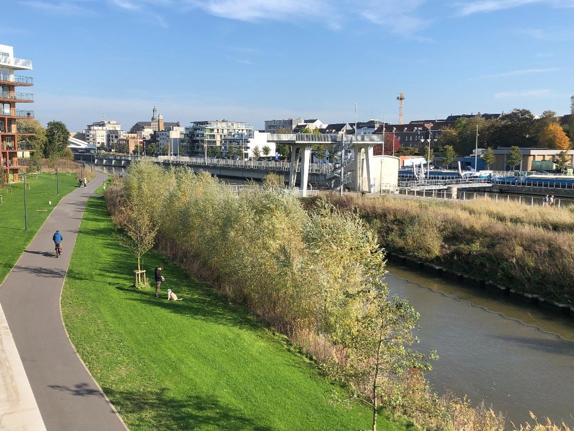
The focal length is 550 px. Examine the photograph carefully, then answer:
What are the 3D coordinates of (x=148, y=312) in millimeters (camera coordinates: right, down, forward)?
(-4713, 3296, 18540)

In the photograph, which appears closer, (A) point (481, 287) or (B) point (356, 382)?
(B) point (356, 382)

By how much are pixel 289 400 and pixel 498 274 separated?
1958 cm

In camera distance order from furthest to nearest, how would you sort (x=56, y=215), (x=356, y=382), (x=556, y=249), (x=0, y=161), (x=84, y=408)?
1. (x=0, y=161)
2. (x=56, y=215)
3. (x=556, y=249)
4. (x=356, y=382)
5. (x=84, y=408)

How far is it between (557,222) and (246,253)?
21.5 metres

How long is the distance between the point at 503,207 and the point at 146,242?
25933 millimetres

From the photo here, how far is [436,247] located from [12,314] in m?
24.7

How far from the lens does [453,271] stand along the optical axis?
104 ft

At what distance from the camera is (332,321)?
47.3 ft

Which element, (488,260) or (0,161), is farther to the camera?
(0,161)

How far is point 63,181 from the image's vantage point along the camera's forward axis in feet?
209

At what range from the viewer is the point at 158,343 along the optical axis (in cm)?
1569

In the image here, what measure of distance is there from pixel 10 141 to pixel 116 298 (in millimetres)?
41972

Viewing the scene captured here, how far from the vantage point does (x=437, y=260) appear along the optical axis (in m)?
33.7

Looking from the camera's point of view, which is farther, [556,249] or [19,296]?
[556,249]

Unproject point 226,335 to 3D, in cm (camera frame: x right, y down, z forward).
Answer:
(-191, 375, 1718)

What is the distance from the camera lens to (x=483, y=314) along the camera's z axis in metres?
24.3

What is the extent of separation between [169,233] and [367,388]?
18712mm

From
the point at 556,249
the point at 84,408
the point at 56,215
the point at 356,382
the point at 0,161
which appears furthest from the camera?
the point at 0,161

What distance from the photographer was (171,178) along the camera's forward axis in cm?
3819

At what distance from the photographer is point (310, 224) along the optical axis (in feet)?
63.6

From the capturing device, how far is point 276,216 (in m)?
21.1

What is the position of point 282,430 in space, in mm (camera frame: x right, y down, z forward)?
(-99, 4518, 11518)
